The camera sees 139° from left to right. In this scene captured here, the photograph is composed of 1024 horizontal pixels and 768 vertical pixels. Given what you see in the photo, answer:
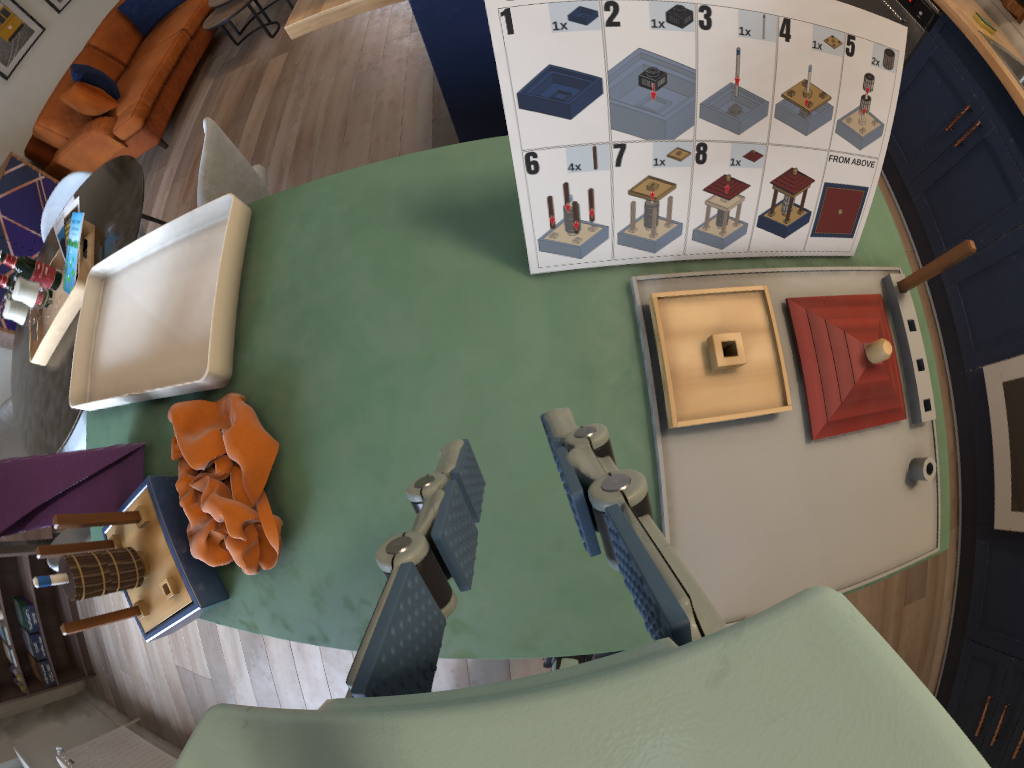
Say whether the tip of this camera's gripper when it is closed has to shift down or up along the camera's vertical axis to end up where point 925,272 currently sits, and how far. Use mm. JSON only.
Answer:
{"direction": "up", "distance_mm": 163}

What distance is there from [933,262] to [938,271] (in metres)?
0.012

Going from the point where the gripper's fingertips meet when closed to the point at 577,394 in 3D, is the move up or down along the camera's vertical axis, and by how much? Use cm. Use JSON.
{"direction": "up", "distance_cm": 2.4}

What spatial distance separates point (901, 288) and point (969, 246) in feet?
0.423

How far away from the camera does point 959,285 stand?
36.65 inches

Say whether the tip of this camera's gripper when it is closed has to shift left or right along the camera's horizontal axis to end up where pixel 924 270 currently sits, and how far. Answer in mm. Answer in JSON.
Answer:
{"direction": "right", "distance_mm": 476}

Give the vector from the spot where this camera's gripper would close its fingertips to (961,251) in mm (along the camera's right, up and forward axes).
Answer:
(469, 173, 78)

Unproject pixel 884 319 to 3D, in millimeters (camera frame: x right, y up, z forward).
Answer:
(445, 77, 364)

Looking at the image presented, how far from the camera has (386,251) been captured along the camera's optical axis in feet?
1.554

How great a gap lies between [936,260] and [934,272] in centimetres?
1.4

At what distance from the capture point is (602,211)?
38.2 centimetres

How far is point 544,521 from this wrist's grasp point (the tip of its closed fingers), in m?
0.259

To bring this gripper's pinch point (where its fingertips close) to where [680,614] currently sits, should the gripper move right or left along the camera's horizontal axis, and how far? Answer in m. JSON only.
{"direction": "right", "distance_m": 0.028}

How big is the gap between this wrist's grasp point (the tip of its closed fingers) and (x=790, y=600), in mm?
134

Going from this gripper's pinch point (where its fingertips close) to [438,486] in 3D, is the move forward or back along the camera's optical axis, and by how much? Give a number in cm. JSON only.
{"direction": "back", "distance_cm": 2.2}

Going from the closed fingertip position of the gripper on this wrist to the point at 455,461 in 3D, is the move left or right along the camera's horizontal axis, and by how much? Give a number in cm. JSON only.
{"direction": "left", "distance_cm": 2.3}

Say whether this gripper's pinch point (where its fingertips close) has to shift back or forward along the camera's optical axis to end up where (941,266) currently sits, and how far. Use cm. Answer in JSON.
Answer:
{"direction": "forward", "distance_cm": 11.4}

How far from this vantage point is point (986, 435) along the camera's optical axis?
83.9 centimetres

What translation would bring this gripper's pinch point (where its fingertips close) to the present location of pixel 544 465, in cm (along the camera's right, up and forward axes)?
(3.2, -4.6, 24.6)

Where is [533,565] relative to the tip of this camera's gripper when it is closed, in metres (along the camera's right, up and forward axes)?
(0.021, -0.147, 0.230)
